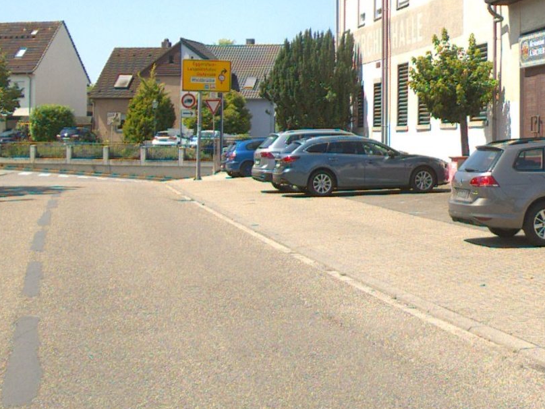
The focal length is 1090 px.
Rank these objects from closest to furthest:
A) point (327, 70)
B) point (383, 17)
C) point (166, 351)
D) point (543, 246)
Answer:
1. point (166, 351)
2. point (543, 246)
3. point (383, 17)
4. point (327, 70)

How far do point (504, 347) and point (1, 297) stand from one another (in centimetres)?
528

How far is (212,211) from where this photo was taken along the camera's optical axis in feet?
78.2

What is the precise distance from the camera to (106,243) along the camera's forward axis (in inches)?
659

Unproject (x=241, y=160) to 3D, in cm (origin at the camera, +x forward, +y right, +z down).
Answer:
(4366, -120, -168)

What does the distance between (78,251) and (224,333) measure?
710cm

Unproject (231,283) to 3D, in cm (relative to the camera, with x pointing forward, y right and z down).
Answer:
(1206, -43, 81)

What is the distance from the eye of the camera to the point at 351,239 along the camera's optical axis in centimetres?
1657

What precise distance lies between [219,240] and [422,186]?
489 inches

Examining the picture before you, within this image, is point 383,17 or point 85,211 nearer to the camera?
point 85,211

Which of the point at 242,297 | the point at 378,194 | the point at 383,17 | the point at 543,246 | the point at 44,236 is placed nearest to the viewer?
the point at 242,297

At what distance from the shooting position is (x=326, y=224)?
19.2 meters

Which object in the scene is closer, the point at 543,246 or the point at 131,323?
the point at 131,323

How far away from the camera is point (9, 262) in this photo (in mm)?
14329

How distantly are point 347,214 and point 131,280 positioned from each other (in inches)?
379

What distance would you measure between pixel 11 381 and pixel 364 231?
1115 cm

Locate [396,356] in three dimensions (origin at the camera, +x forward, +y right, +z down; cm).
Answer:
(785, 89, 104)

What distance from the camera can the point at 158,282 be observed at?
39.5ft

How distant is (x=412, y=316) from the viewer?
976 centimetres

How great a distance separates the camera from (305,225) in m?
19.4

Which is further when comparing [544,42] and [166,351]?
[544,42]

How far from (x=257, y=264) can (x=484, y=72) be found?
15.3m

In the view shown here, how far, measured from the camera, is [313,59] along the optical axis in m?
41.0
